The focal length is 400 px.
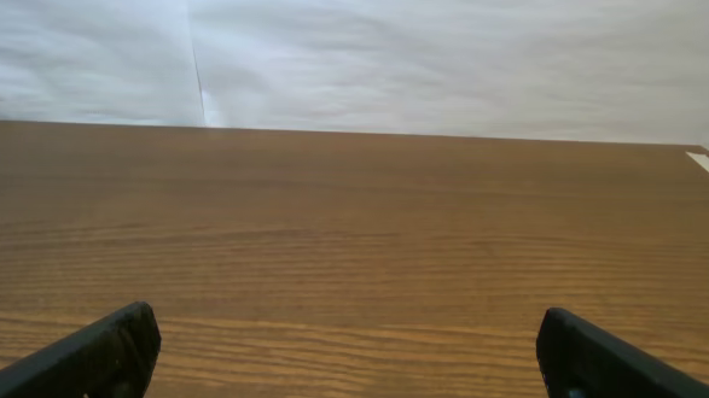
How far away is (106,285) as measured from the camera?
33.3cm

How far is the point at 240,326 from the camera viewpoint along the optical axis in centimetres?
30.2

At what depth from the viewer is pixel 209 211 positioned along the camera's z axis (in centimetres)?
43.4

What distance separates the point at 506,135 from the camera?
642mm

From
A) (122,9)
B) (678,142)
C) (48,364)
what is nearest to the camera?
(48,364)

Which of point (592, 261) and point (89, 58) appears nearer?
point (592, 261)

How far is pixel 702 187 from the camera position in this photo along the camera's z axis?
53.2 cm

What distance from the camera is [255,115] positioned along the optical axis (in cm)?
62.4

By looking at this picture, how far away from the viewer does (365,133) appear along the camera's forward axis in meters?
0.634

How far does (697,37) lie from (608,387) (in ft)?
2.282

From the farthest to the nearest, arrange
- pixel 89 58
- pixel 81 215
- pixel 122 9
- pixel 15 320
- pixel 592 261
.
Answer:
pixel 89 58
pixel 122 9
pixel 81 215
pixel 592 261
pixel 15 320

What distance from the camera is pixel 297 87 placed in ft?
1.967

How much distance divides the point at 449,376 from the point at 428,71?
1.455ft

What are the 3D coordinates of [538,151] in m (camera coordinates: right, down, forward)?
(0.278, -0.072, 0.606)

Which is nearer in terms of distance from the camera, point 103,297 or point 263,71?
point 103,297

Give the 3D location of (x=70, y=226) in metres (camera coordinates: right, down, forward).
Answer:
(-0.296, 0.028, 0.402)

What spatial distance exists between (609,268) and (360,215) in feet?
0.821

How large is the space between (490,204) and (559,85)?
26.0 centimetres

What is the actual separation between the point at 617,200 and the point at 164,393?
523 mm

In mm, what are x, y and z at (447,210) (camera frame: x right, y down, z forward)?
(106, 13, 456)

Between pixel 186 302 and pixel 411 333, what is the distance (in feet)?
0.605

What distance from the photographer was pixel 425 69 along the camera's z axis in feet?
1.919

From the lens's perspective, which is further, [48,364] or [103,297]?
[103,297]
